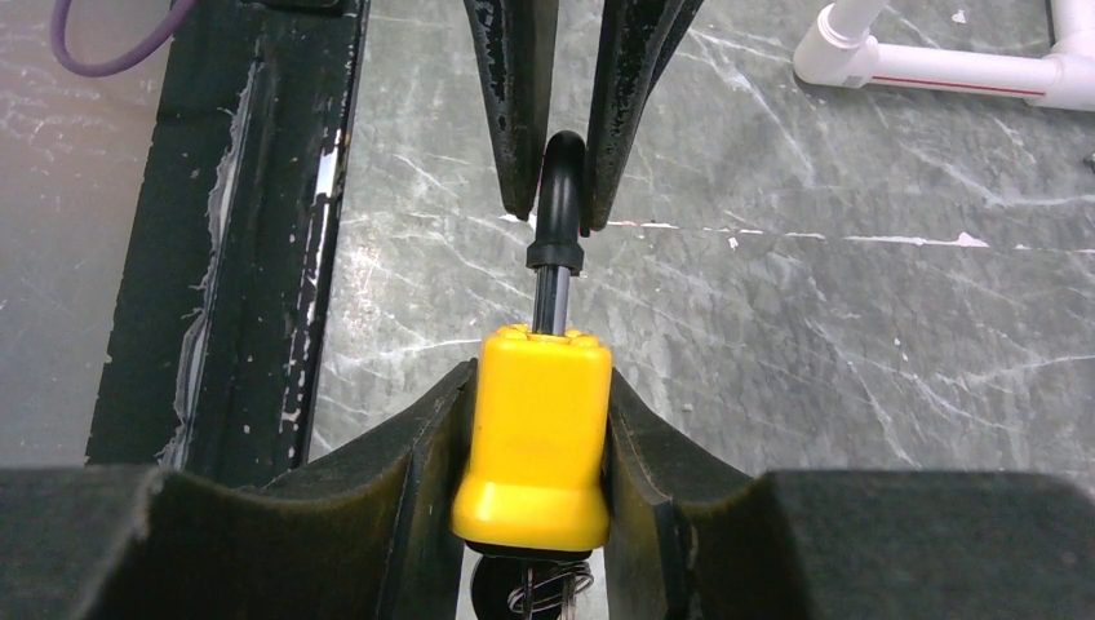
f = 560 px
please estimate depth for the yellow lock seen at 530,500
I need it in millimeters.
92 mm
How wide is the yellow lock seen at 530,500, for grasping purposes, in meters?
0.022 m
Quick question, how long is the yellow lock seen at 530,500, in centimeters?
3.5 cm
